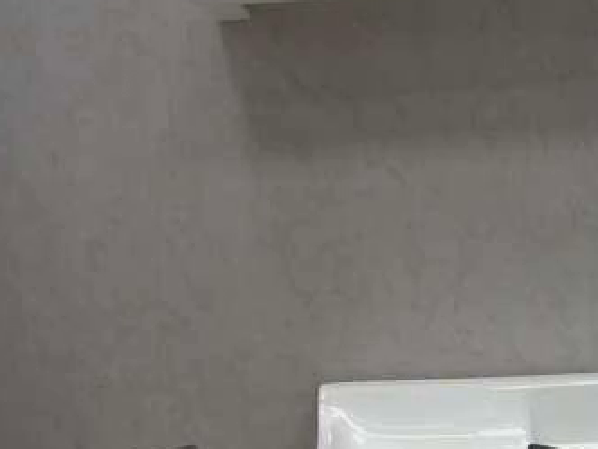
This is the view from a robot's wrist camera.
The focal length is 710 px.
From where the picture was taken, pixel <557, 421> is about six hundred ninety millimetres away.
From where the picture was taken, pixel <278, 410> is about seven hundred forty-five millimetres away.
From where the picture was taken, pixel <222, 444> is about seven hundred fifty-seven millimetres away.
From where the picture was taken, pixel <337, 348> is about seven hundred twenty-eight millimetres away.
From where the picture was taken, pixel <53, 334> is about seven hundred fifty-one millimetres away.
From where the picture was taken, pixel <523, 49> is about six hundred sixty-nine millimetres away.
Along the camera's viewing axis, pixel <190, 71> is six hundred ninety-seven millimetres out.
